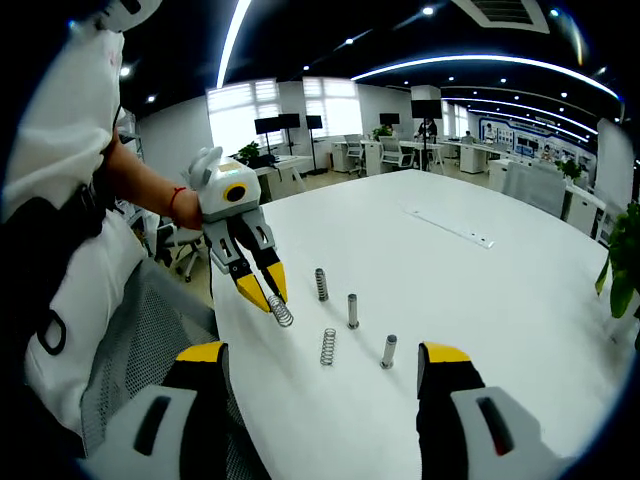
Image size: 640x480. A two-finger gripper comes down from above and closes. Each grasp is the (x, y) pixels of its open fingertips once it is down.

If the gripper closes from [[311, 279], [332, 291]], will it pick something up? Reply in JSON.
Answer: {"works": true}

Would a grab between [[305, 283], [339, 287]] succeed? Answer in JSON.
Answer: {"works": true}

